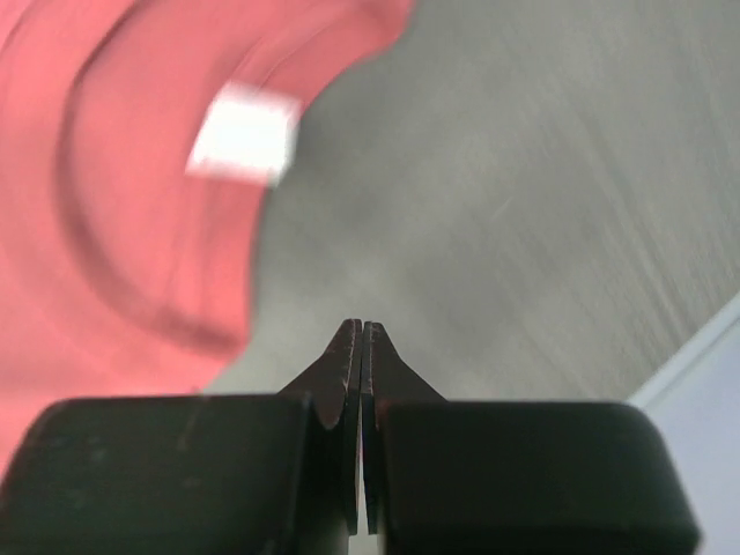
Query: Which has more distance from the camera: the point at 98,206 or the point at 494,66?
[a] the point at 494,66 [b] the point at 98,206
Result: a
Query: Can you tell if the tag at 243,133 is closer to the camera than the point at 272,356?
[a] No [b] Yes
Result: b
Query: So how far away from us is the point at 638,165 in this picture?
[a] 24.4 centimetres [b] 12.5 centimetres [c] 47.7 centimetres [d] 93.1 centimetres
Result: a
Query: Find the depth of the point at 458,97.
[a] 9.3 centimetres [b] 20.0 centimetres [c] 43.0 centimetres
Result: b
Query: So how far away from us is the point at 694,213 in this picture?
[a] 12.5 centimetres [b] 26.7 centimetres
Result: b
